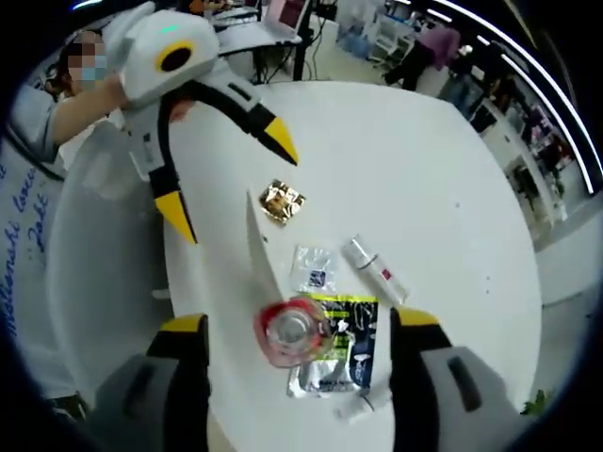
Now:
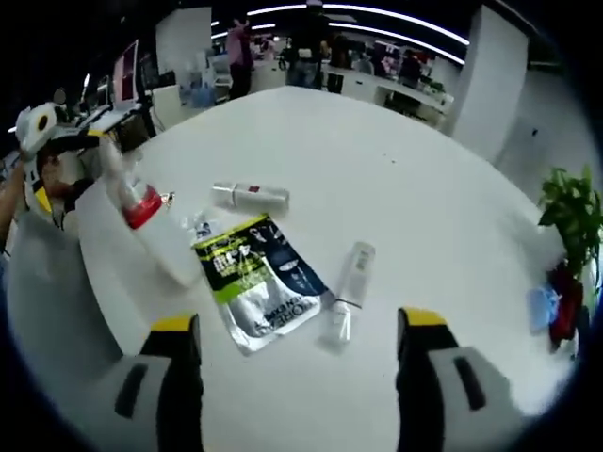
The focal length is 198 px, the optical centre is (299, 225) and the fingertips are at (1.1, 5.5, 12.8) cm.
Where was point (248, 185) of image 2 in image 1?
[384, 266]
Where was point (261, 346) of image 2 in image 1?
[302, 396]
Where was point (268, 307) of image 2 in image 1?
[327, 377]
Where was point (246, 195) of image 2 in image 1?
[376, 275]
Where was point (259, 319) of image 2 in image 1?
[314, 381]
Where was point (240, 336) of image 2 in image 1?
[294, 384]
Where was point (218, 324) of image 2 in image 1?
[284, 369]
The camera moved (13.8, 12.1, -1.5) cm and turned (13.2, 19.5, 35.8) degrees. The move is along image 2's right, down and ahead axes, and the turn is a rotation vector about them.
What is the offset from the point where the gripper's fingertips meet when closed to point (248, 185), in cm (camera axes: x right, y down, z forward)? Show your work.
Same point in image 1: (384, 266)
Lens distortion: too large to triangulate
Estimated depth ≈ 28.5 cm
Right of the camera ≈ -7.6 cm
Down from the camera ≈ -5.9 cm
From the fingertips = (right, down, depth) - fingertips = (-7.6, -5.9, 28.5) - (1.1, 5.5, 12.8) = (-8.7, -11.4, 15.7) cm
Would closing now pinch that exact spot? no
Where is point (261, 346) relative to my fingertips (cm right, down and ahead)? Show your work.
Same point in image 1: (302, 396)
Lens distortion: too large to triangulate
Estimated depth ≈ 17.1 cm
Right of the camera ≈ -3.8 cm
Down from the camera ≈ 12.2 cm
From the fingertips = (right, down, depth) - fingertips = (-3.8, 12.2, 17.1) - (1.1, 5.5, 12.8) = (-4.9, 6.7, 4.3) cm
Would closing now pinch that exact spot? no
